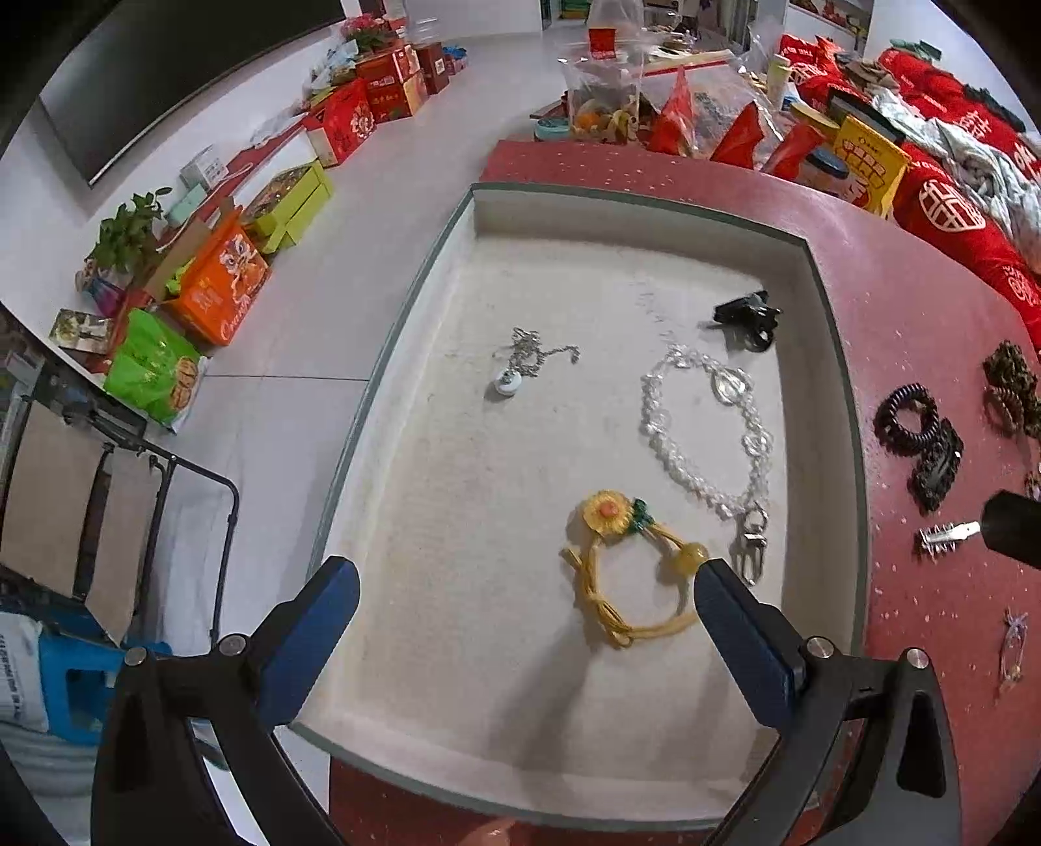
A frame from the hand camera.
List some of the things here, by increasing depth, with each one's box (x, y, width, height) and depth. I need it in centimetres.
- white tray: [295, 185, 572, 643]; 13.9 cm
- yellow flower bracelet: [565, 490, 145, 158]; 15.0 cm
- black hair clip: [713, 290, 70, 62]; 17.5 cm
- silver chain necklace: [642, 344, 130, 240]; 17.6 cm
- orange box: [165, 209, 104, 137]; 90.4 cm
- yellow box: [243, 160, 89, 94]; 103.9 cm

